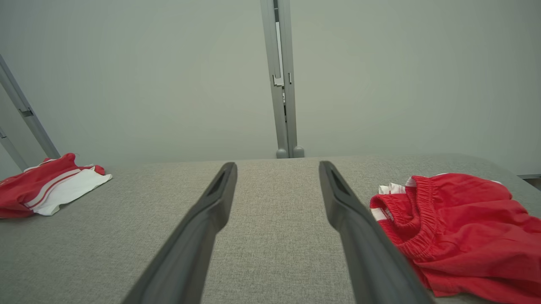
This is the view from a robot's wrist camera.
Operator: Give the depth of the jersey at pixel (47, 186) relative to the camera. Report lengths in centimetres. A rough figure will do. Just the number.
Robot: 37
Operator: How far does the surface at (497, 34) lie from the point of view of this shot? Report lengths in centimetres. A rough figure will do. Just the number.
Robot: 47
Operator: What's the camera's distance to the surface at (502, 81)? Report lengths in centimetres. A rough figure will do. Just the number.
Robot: 52
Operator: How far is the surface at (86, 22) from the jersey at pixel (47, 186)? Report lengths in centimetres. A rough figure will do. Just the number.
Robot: 49
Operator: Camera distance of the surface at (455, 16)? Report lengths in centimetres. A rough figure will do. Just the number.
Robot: 47
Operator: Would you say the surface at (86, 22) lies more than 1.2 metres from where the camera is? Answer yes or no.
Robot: no
